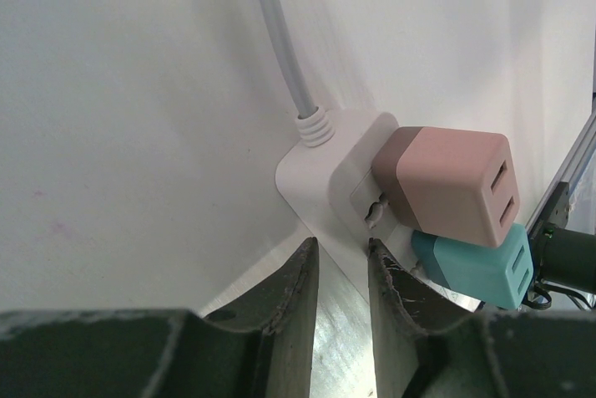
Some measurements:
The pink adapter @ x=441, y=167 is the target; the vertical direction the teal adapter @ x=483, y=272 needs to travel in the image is up.
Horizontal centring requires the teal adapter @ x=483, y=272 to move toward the left.
